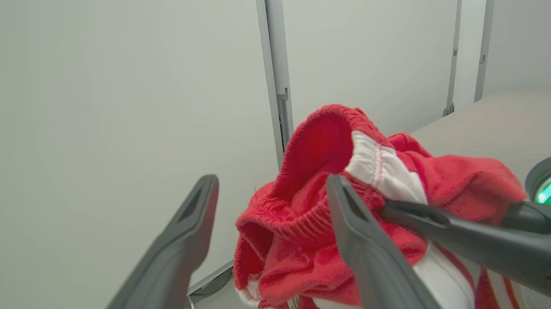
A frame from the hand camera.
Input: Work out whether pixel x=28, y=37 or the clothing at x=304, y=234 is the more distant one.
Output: That would be pixel x=28, y=37.
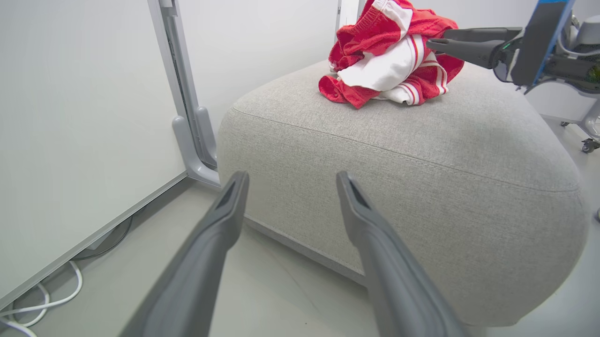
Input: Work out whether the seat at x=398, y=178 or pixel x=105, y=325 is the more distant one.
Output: That would be pixel x=105, y=325.
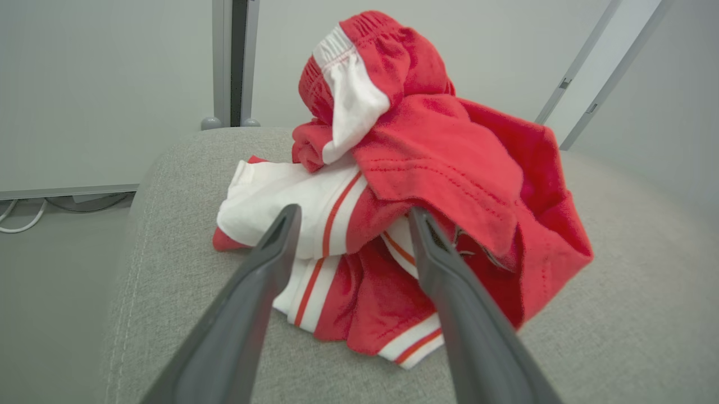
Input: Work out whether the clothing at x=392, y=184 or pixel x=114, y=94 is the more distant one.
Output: That would be pixel x=114, y=94.
